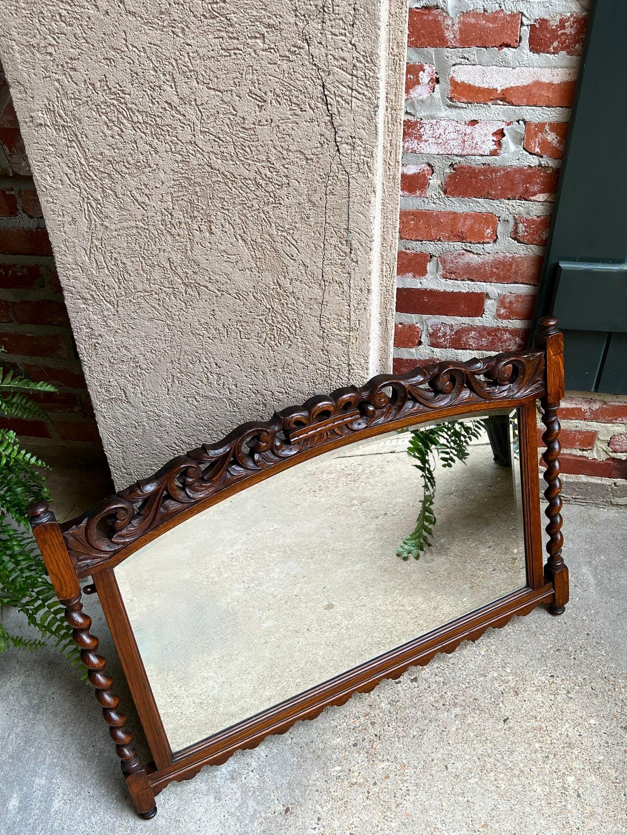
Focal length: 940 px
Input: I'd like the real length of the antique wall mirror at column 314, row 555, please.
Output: 91 centimetres.
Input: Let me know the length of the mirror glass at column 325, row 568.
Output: 73 centimetres.
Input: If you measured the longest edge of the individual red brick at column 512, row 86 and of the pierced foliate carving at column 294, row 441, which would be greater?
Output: The pierced foliate carving.
